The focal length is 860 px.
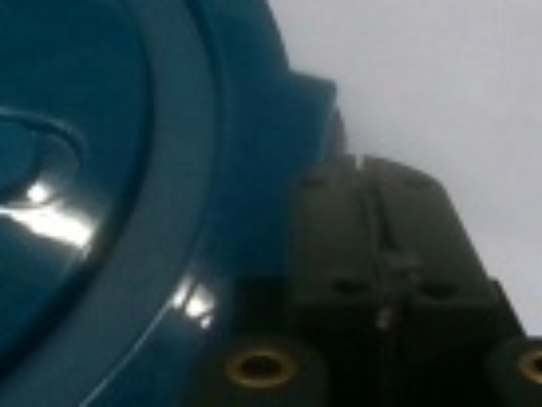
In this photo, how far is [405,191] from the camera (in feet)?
0.322

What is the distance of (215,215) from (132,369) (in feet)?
0.072

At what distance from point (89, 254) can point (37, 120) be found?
0.026 m

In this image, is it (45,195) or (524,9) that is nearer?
(45,195)

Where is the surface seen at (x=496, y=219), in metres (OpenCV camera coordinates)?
(0.050, 0.003, 0.192)

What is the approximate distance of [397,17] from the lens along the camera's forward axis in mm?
228

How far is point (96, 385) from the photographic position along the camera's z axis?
91 mm

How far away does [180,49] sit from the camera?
0.434 ft

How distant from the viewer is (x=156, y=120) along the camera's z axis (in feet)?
0.390

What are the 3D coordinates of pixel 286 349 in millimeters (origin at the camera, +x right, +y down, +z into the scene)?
(1, 12, 74)

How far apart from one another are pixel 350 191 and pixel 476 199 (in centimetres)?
10.3

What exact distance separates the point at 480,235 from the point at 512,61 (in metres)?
0.056

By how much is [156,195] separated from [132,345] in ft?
0.071

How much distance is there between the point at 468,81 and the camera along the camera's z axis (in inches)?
8.50

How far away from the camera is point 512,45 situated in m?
0.224

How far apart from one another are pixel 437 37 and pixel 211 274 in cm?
14.5

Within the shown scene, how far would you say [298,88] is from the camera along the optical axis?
126 mm

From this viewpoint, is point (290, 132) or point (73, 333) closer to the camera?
point (73, 333)

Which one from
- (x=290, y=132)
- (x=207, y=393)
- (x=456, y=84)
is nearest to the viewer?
(x=207, y=393)

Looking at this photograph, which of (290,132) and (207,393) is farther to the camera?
(290,132)

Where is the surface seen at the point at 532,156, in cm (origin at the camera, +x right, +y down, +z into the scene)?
(6.2, -1.1, 20.3)

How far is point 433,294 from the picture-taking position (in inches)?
3.17

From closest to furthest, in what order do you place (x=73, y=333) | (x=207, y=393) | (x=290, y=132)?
(x=207, y=393)
(x=73, y=333)
(x=290, y=132)
